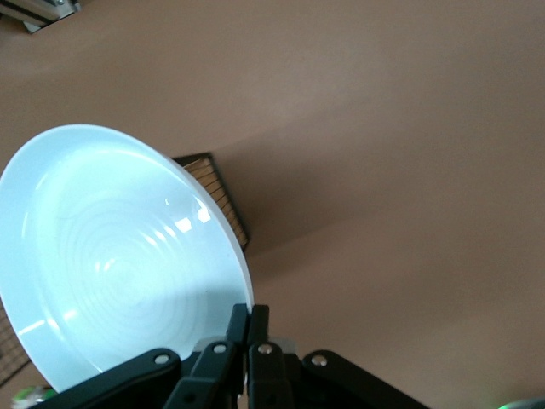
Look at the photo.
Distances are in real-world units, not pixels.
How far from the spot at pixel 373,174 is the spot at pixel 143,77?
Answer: They're about 384 mm apart.
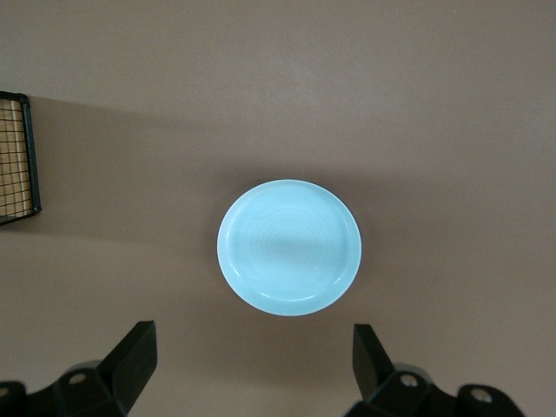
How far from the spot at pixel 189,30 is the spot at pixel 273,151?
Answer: They're about 171 mm apart.
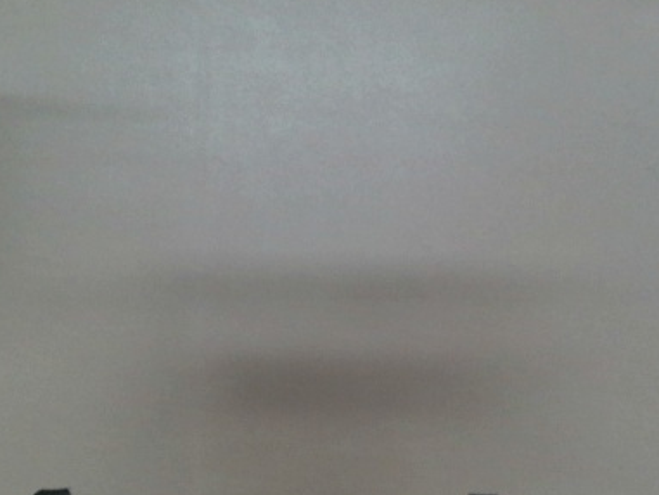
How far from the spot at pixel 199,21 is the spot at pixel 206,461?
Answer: They're about 368 mm apart.
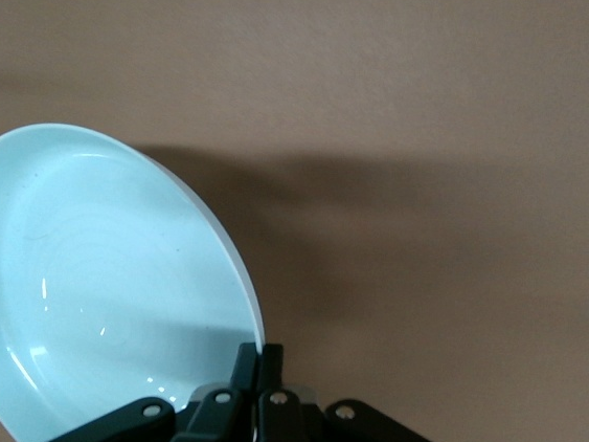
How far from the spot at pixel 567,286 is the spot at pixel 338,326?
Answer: They're about 149 mm apart.
